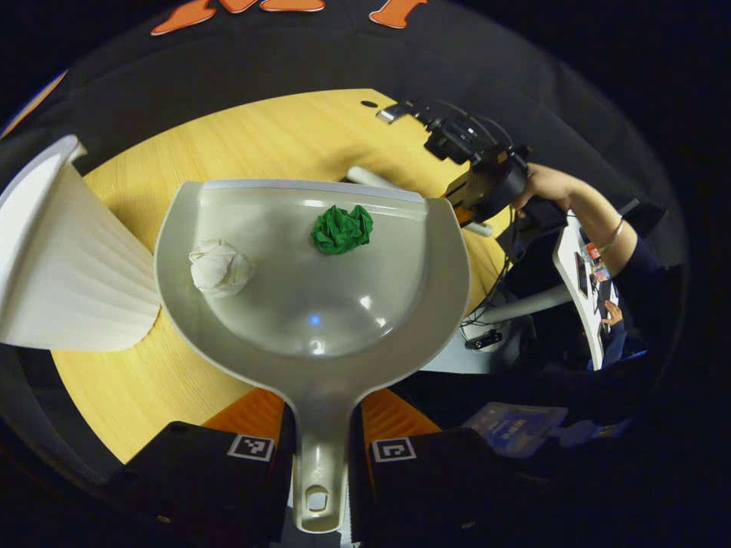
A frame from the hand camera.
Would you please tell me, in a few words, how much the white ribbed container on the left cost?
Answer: Sorry, the photo can't tell its price.
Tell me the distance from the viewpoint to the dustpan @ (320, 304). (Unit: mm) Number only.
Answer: 157
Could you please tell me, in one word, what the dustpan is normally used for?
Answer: Cleaning
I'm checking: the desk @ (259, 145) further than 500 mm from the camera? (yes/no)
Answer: no
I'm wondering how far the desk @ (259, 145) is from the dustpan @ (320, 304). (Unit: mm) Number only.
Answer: 383
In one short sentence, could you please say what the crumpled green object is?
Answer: It looks like a crumpled ball of green paper or thin material.
